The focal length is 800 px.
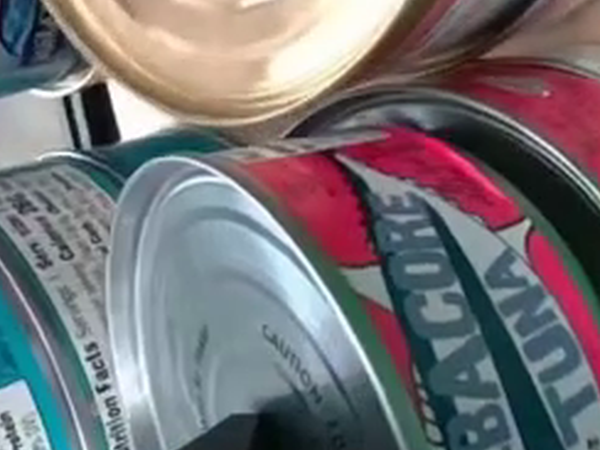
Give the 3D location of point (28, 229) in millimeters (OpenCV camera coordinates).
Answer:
(-49, 1, 152)

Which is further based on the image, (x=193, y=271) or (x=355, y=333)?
(x=193, y=271)

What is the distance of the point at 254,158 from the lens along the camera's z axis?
94 millimetres

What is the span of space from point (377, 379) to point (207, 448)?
2.4cm

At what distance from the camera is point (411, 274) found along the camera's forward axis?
8.3cm

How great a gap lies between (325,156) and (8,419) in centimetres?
7.8

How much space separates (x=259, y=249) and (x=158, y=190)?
0.019m

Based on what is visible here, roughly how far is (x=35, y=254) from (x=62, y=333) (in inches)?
0.63

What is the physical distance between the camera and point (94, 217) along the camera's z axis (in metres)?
0.157

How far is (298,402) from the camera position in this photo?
90 mm

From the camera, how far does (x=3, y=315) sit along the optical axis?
14.1 cm

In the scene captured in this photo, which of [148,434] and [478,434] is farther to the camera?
[148,434]

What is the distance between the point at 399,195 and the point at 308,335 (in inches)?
0.73

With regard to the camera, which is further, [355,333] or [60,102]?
[60,102]

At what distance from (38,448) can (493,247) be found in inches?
3.57

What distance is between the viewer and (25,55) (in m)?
0.174

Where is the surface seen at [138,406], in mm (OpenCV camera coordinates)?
(-25, 28, 124)

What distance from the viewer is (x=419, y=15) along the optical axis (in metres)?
0.092

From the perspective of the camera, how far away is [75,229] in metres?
0.154

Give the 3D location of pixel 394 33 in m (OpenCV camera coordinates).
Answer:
(0.011, -0.021, 0.092)

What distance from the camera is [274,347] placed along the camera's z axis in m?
0.091

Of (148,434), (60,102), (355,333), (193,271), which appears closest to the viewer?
(355,333)

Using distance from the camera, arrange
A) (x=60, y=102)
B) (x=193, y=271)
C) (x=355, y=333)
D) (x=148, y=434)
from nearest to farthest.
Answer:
(x=355, y=333) → (x=193, y=271) → (x=148, y=434) → (x=60, y=102)
